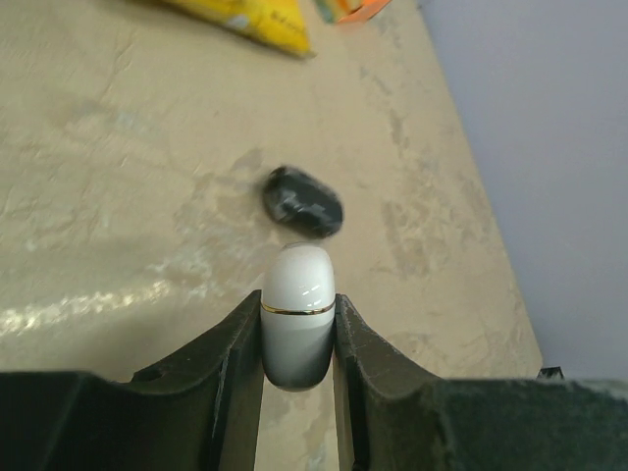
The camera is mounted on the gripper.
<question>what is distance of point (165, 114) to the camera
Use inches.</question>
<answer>8.3</answer>
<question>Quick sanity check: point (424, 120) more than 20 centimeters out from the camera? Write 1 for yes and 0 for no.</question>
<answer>1</answer>
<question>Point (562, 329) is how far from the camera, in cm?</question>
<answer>65.7</answer>
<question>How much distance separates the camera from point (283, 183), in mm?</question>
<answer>238</answer>
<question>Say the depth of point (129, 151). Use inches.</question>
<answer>7.4</answer>
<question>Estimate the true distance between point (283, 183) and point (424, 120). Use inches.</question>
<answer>14.6</answer>
